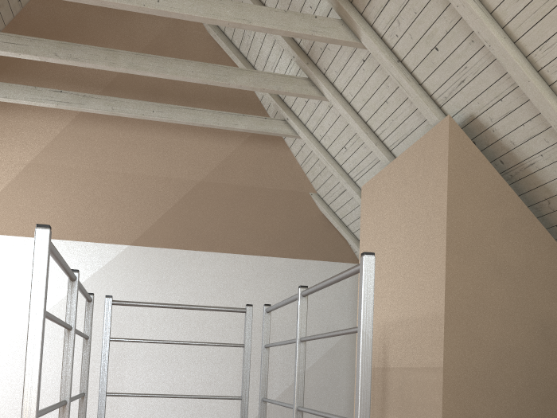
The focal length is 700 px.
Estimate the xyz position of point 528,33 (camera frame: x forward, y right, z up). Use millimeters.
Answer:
(2299, 803, 559)

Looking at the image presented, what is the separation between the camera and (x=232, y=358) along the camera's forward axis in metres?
4.63

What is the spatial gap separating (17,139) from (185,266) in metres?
1.25

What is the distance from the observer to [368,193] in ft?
12.3

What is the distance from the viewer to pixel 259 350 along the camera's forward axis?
4.67 m

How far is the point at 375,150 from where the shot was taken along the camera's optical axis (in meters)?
3.54

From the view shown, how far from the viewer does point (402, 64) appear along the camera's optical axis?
9.71 feet

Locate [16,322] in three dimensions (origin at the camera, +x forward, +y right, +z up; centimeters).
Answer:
(443, -163, -71)

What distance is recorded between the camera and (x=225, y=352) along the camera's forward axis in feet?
15.2

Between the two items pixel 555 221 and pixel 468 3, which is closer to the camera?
pixel 468 3

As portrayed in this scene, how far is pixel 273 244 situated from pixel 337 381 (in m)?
1.04

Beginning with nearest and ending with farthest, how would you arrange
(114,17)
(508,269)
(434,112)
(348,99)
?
(508,269), (434,112), (348,99), (114,17)

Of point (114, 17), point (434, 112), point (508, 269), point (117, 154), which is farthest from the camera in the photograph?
point (117, 154)

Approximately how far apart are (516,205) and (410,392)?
0.89 meters

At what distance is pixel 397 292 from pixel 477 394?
0.70 meters

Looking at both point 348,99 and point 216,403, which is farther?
point 216,403

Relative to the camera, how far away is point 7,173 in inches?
173

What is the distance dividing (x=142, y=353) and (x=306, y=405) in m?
1.15

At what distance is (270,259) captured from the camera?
4.83 metres

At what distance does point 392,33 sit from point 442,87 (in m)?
0.29

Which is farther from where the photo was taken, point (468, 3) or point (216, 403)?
point (216, 403)

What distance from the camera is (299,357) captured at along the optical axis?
2506 millimetres

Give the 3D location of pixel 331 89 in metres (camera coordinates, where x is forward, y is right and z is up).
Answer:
(3.54, 0.26, 0.57)
